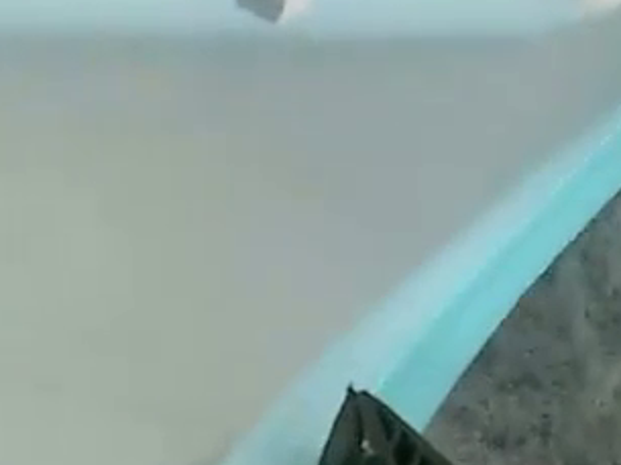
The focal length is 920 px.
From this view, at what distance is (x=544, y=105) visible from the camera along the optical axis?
181 millimetres

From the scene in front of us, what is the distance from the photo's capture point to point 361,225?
0.175 m

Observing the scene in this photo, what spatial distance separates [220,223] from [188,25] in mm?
37

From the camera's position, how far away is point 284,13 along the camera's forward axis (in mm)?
180

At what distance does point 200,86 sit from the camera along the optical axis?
17.7cm

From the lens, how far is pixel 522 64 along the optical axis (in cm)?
18.5

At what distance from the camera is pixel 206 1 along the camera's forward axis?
0.583 feet

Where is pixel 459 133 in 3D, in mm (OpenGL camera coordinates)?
(29, 19, -178)

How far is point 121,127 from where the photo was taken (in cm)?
17.1

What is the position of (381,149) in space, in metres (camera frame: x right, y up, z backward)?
(0.014, 0.016, -0.177)

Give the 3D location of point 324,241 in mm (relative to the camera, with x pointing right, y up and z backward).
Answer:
(3, -2, -174)

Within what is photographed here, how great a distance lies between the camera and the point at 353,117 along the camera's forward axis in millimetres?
179

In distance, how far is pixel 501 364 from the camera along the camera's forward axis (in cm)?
18.9

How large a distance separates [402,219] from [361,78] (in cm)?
2.8

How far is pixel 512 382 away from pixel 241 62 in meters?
0.085

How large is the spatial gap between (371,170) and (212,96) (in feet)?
0.107
